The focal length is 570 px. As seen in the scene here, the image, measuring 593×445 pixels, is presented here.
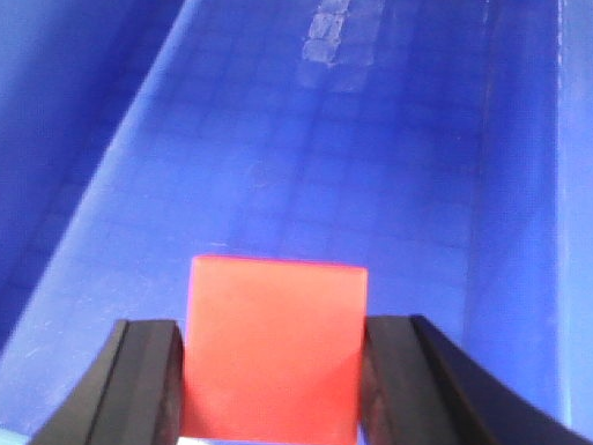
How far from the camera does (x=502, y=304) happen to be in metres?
0.28

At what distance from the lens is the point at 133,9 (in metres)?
0.50

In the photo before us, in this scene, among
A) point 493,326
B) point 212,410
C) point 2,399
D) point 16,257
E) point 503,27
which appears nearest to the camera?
point 212,410

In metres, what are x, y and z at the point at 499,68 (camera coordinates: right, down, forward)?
(0.148, -0.113, 0.423)

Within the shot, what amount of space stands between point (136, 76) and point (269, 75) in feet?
0.39

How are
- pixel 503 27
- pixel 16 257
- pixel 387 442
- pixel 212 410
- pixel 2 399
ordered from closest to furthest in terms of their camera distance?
pixel 387 442, pixel 212 410, pixel 2 399, pixel 16 257, pixel 503 27

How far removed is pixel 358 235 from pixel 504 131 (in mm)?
114

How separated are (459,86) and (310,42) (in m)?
0.14

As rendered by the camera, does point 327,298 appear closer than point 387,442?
No

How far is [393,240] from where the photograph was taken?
0.39 metres

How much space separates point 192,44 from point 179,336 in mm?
451

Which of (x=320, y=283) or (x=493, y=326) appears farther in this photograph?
(x=493, y=326)

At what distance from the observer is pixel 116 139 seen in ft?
1.50

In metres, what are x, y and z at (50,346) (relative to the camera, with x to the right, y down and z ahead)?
(-0.160, 0.081, 0.367)

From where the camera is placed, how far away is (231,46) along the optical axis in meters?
0.51

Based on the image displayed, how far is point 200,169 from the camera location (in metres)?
0.44

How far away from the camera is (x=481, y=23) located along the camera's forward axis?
19.78 inches

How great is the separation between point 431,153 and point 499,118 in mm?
61

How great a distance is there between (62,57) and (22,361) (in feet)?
0.73

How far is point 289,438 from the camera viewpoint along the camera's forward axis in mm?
108

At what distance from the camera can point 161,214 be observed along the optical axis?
0.42 metres

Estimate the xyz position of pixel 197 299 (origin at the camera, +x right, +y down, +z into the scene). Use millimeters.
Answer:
(-19, 15, 106)

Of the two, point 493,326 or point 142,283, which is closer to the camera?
point 493,326
